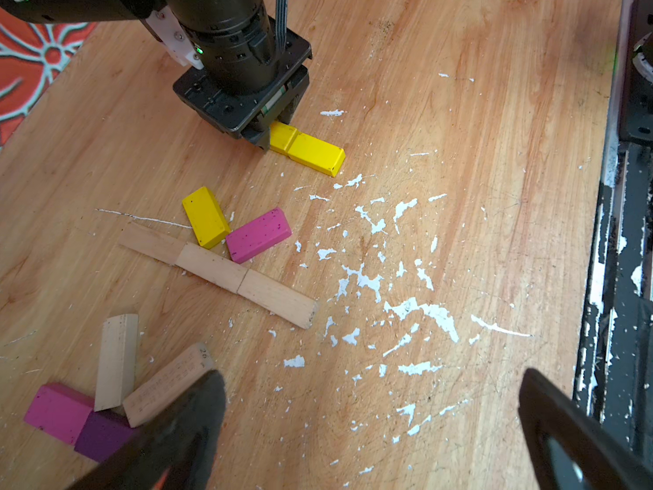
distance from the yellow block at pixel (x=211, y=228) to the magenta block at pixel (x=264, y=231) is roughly 2.3 inches
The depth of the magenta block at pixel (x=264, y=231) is 11.8 inches.
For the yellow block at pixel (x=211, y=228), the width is 1.3 inches.
